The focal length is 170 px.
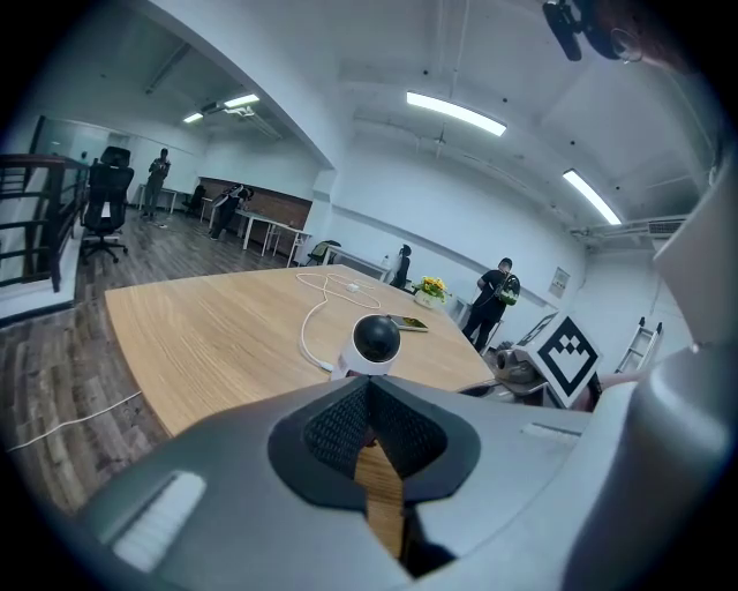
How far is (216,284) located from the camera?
1.045 ft

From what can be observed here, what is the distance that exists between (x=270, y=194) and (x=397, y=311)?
4.39 metres

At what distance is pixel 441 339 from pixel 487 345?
2.92 meters

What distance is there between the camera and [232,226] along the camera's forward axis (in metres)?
3.83

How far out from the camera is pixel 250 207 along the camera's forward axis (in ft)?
11.85

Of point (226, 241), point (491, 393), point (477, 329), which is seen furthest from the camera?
point (226, 241)

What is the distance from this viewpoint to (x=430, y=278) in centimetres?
97.9

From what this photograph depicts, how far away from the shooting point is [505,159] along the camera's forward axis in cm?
201.6

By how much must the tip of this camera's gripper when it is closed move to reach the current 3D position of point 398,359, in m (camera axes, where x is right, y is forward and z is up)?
(0.057, 0.244, -0.089)

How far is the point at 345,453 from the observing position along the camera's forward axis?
7.1 centimetres

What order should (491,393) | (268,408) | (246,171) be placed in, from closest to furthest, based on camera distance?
(268,408)
(491,393)
(246,171)

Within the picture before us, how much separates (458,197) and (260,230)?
433.9 cm

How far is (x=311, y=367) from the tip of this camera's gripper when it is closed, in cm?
16.7

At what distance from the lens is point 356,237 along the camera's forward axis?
3301 millimetres

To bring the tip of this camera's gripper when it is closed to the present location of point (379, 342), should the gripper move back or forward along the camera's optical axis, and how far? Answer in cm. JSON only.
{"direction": "forward", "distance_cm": 9.3}

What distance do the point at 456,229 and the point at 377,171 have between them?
1.81 m

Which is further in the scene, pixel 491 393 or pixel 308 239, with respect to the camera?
pixel 308 239

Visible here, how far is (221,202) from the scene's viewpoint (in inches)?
109.01

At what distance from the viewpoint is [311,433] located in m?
0.06

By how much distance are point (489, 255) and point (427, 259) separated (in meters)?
1.17

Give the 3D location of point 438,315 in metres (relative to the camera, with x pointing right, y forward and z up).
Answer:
(0.384, 0.901, -0.125)

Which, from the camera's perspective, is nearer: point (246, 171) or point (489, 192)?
point (489, 192)

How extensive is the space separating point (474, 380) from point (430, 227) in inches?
118.69

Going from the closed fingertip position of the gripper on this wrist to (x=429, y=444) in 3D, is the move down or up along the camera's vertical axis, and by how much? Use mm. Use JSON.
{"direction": "down", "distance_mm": 17}

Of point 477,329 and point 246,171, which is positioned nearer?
point 477,329

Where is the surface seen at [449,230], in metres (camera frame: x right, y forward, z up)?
(1.448, 2.850, 1.115)

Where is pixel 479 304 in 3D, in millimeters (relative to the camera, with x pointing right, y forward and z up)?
(1695, 2394, -175)
